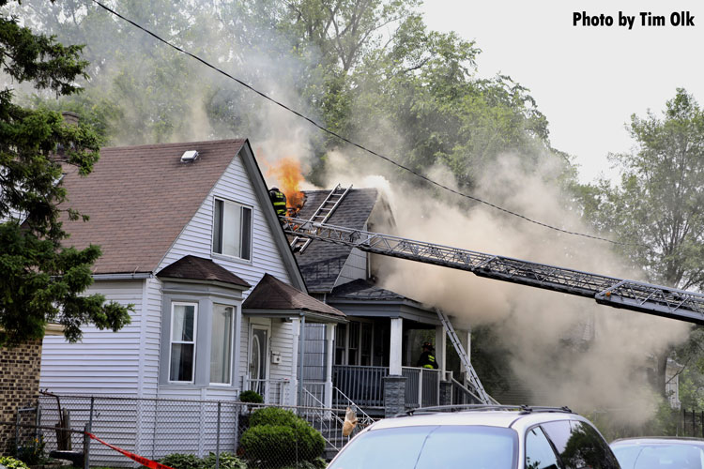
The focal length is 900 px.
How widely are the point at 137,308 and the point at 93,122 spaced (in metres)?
22.3

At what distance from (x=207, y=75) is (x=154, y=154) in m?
25.9

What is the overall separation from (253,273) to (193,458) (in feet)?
19.5

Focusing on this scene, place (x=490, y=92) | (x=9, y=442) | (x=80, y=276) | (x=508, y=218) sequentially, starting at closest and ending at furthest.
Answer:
(x=80, y=276) < (x=9, y=442) < (x=508, y=218) < (x=490, y=92)

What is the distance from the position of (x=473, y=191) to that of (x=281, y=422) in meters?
18.9

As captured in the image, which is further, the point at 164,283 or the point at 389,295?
the point at 389,295

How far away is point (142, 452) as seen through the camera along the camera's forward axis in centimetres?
1777

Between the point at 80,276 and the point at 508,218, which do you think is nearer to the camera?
the point at 80,276

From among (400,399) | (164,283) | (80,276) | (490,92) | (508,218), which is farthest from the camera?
(490,92)

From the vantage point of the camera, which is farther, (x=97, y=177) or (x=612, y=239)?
(x=612, y=239)

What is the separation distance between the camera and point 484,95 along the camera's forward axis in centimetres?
4441

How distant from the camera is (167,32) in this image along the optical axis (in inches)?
2055

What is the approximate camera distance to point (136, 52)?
165 ft

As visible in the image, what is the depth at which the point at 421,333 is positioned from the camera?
36562mm

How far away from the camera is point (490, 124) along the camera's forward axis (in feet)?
115

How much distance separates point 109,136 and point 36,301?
34562 mm

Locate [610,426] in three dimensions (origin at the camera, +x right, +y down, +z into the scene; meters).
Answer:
(9.07, 6.73, 31.47)

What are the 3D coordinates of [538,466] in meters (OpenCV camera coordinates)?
(1.30, 1.62, 6.26)

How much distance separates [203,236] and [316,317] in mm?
3318

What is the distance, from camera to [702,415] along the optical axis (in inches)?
1207

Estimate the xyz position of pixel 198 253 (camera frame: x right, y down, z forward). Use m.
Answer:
(-3.41, 0.43, 19.95)

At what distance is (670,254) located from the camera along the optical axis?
33438 millimetres

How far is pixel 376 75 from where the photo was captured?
4800 cm
